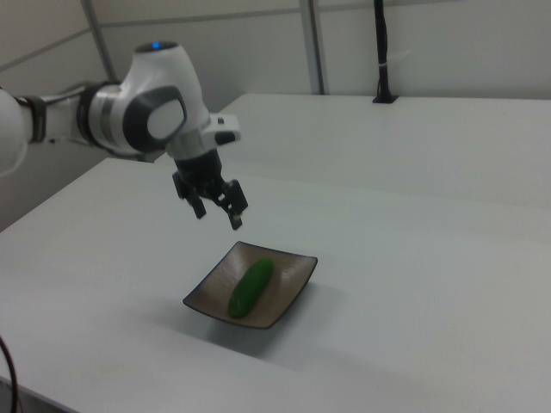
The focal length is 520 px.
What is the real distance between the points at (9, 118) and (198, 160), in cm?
34.0
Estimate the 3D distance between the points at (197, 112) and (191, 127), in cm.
2.6
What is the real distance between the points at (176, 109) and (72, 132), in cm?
15.9
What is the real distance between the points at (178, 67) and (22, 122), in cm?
25.9
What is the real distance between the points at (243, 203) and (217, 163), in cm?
8.4
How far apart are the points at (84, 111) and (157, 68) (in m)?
0.12
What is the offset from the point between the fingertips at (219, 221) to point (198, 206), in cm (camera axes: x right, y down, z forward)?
-4.2, -2.8, 0.9
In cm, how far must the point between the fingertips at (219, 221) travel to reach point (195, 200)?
6.0
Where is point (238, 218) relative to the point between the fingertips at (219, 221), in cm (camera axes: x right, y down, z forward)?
3.7, -0.6, -4.8
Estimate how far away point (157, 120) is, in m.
0.73
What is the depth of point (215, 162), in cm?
88.5
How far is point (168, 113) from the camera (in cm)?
74.7
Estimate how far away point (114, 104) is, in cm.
72.5
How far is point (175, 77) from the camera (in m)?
0.77
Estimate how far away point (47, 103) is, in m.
0.73
